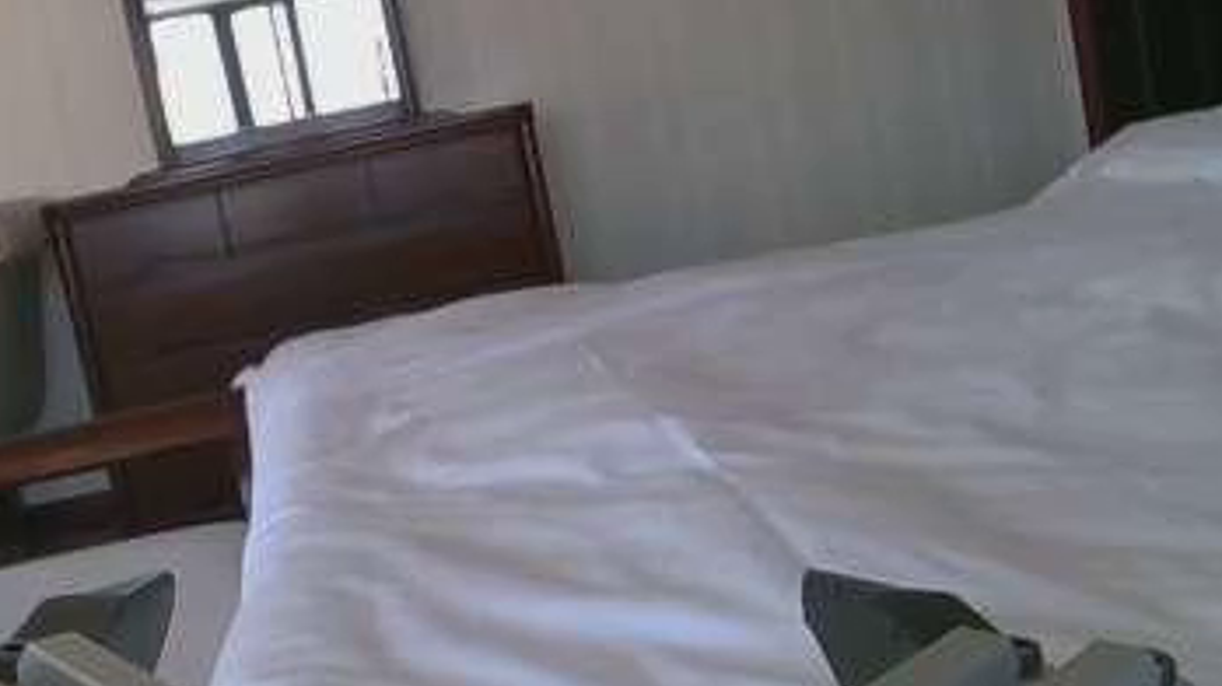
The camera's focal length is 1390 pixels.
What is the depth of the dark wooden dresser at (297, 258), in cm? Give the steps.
True size ≈ 112.9 cm
Edge pixels: (70, 308), (546, 204)
Size in the image = √((546 − 70)² + (308 − 204)²) = 487 px
Distance = focal length × true size ÷ size in the image = 1390 × 112.9 ÷ 487 = 322.2 cm
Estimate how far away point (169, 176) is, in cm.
325.5
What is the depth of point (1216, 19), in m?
3.569
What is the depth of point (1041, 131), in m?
3.798
